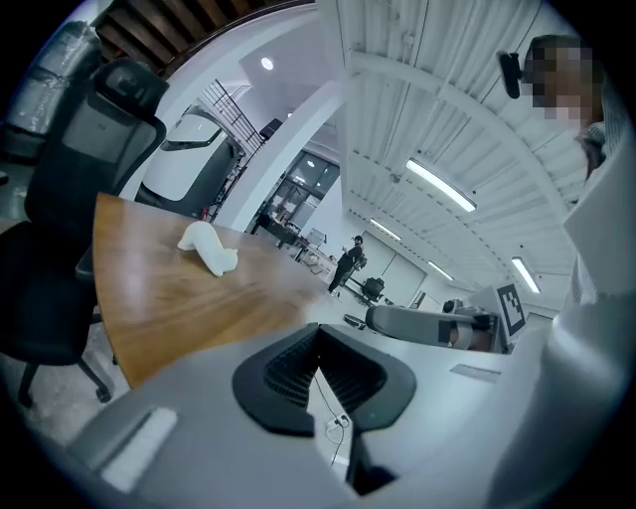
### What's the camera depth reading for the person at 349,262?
roughly 3.55 m

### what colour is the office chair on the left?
The office chair is black.

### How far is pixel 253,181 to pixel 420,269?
roughly 5.68 m

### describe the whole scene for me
A fisheye view over a dark gripper shows a wooden table with a crumpled white item on it and a black mesh office chair beside it. Behind that is a bright open workspace with a white ribbed ceiling and strip lights, a vehicle parked on the left and a person standing in the background. Another person with a blurred-out face is at the upper right.

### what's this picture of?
It's a wide fisheye shot from a gripper camera in a workshop-like office, looking past the jaws at a table and the room beyond.

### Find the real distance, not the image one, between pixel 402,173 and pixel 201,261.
roughly 3.13 m

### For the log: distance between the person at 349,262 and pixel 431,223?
roughly 2.24 m

